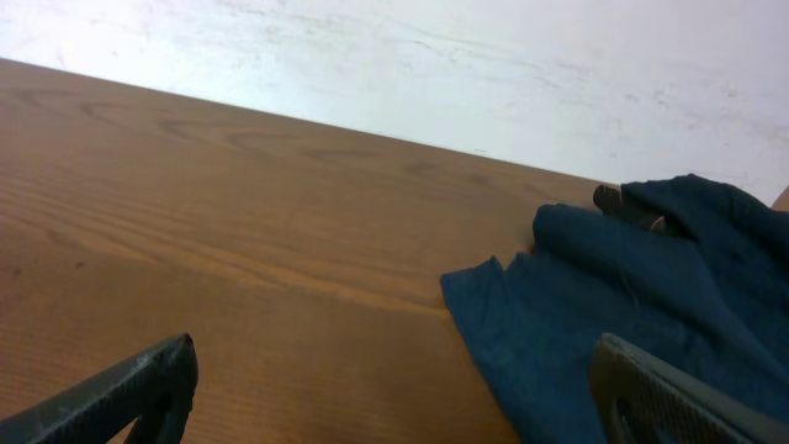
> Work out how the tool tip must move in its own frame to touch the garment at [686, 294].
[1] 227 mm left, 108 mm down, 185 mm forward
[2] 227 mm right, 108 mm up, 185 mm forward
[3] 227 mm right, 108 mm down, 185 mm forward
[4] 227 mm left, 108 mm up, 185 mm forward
3
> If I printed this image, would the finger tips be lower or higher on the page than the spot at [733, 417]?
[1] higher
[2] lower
1
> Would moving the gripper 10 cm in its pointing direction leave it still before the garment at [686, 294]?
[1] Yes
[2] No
1
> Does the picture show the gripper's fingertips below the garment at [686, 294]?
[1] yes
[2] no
1
